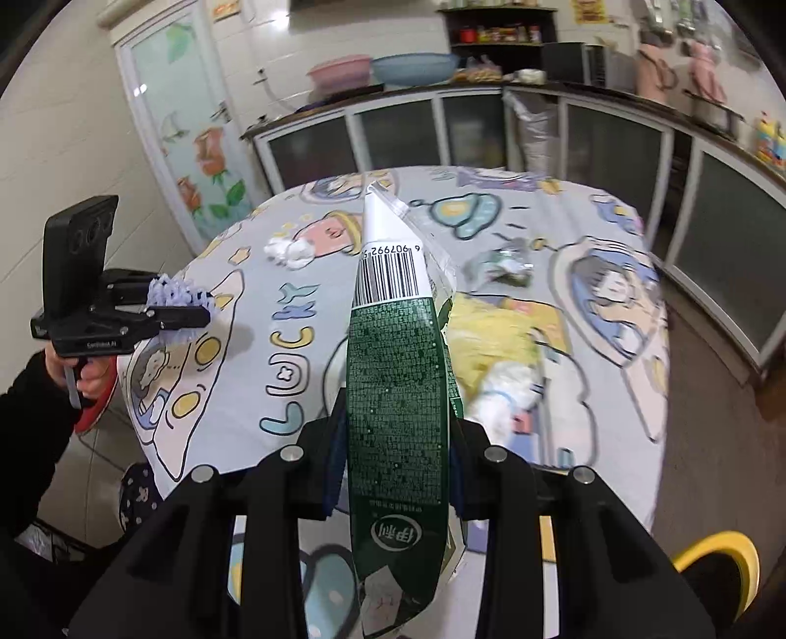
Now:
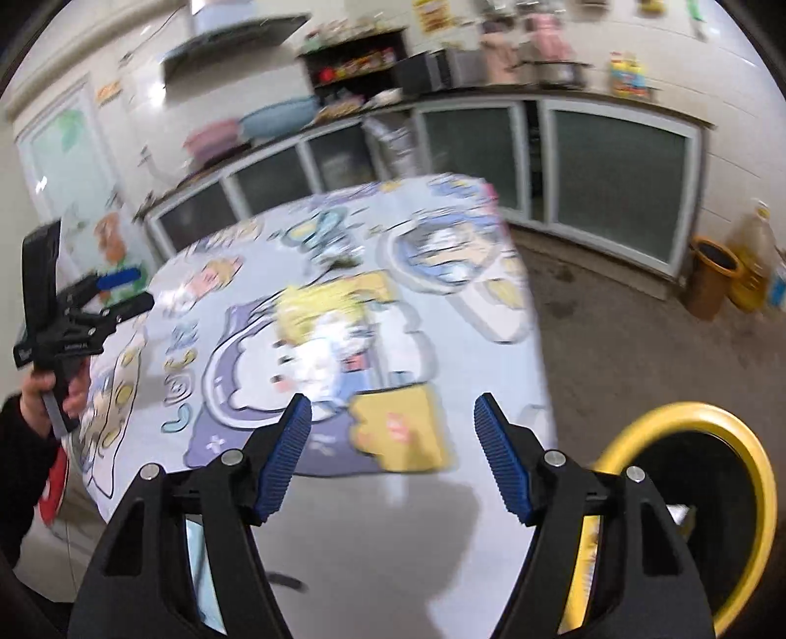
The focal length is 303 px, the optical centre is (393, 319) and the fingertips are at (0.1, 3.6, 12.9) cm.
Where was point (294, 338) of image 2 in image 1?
[462, 372]
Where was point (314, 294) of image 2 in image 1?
[490, 318]
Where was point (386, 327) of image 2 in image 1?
[558, 387]
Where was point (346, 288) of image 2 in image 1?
[524, 322]
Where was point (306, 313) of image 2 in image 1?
[484, 347]
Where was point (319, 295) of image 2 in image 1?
[496, 322]
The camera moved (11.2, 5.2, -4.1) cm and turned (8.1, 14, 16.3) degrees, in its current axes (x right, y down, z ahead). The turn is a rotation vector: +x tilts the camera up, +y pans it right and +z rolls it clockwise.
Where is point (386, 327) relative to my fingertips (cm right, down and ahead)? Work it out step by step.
In image 1: (558, 387)
Lens distortion: too large to triangulate
Depth by eye ≈ 30.1 cm
Right of the camera = (x - centre x) · depth / focal length = (386 - 393) · 30.1 / 303 = -0.7 cm
Down from the camera = (y - centre y) · depth / focal length = (327 - 319) · 30.1 / 303 = 0.8 cm
Offset = (right, down, depth) - fingertips = (-0.7, 0.8, 30.1) - (0.1, 3.6, 12.9) = (-0.8, -2.8, 17.2) cm
Would closing now pinch that exact spot? no
